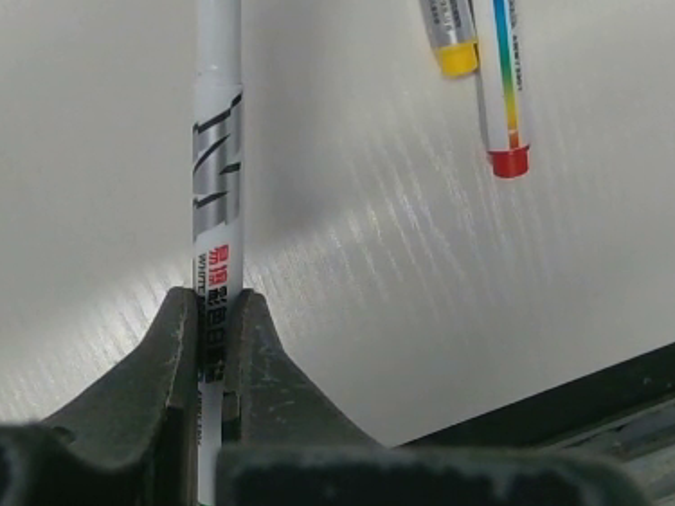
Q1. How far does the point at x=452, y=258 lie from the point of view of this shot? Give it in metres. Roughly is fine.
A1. Around 0.20 m.

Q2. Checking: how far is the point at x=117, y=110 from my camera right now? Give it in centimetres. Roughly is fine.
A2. Around 17 cm.

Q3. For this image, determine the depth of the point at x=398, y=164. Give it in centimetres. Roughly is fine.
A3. Around 19 cm.

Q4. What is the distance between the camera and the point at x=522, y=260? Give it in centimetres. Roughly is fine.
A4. Around 20 cm.

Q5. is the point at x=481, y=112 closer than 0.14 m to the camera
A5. No.

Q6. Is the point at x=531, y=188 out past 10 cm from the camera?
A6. Yes.

